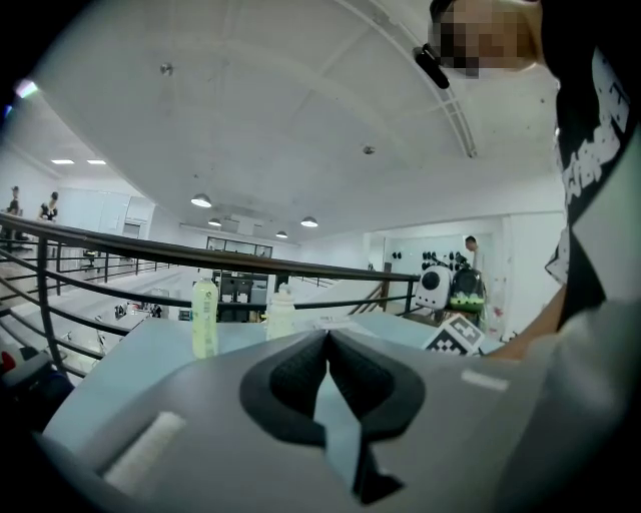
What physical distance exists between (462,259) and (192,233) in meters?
8.320

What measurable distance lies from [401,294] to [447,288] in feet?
11.674

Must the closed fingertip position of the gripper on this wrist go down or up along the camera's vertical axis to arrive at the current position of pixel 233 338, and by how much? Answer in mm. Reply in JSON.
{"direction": "down", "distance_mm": 213}

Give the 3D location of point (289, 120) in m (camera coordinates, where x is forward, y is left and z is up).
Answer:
(2.279, 0.659, 2.582)

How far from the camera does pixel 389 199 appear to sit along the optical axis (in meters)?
3.663

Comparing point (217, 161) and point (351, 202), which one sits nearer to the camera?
point (217, 161)

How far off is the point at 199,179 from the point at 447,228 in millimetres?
7834

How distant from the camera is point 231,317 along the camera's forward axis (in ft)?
19.545

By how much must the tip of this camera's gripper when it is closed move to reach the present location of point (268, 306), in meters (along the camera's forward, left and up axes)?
(0.315, 0.175, -0.099)

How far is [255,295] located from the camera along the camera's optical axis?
7873 millimetres

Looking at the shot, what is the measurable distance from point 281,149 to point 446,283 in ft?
13.041

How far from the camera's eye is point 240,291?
742.2cm

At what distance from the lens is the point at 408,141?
242.3 centimetres

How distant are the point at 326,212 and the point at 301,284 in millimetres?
3422

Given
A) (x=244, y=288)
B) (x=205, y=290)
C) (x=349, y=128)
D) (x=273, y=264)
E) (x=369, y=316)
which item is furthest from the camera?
(x=244, y=288)

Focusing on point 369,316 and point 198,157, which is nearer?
point 369,316

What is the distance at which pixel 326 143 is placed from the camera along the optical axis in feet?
9.338

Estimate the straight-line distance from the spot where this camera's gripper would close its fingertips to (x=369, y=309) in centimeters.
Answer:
365.2

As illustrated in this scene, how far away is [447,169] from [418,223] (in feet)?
4.639

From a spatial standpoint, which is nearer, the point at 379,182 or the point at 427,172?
the point at 427,172

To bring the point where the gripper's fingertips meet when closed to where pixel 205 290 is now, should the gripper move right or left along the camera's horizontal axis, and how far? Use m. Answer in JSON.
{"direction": "left", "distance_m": 0.278}

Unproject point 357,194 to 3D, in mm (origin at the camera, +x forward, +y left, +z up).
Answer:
(4531, -1035, 1923)

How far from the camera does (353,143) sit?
2.766 metres

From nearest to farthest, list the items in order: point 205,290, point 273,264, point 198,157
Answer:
point 205,290
point 273,264
point 198,157

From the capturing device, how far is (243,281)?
7620 millimetres

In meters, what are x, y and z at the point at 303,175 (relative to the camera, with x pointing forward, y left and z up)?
(4.024, 0.588, 2.296)

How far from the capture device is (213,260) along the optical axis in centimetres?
54.9
